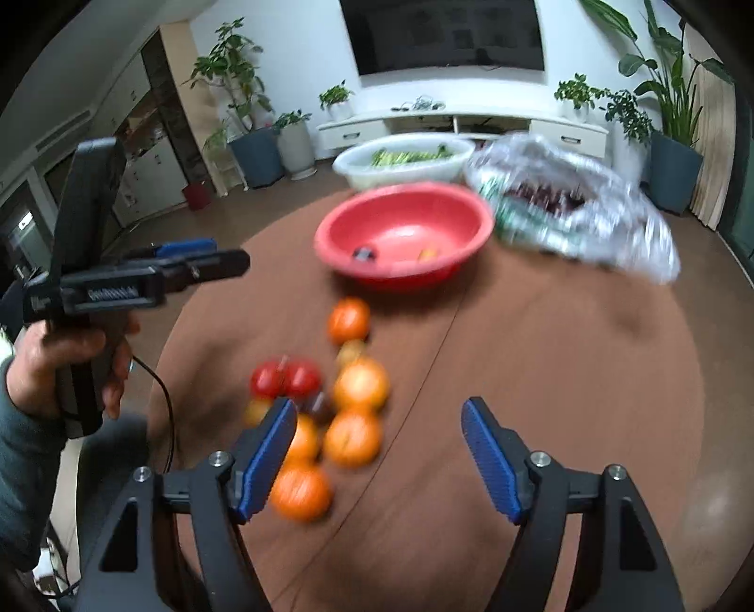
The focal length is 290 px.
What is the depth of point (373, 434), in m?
0.180
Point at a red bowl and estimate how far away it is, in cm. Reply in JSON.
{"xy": [399, 221], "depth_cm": 36.4}
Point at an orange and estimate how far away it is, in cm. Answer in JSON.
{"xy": [354, 434], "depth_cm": 17.5}
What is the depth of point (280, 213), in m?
1.723
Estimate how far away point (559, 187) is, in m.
0.332
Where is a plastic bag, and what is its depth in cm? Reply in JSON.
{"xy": [618, 230], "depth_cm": 21.6}
